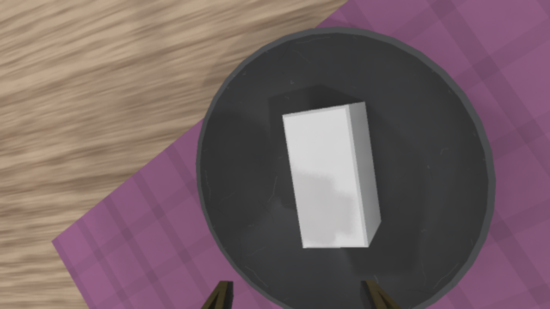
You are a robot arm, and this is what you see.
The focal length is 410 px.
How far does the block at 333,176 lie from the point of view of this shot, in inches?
It's 8.0 in away.
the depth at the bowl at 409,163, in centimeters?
It's roughly 23.2 cm from the lens.
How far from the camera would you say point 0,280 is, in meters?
I'd estimate 0.408 m.
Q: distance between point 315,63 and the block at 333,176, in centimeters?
Around 6.6 cm.
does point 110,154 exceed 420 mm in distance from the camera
No
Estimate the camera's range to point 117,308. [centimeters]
Roughly 34.8 cm.
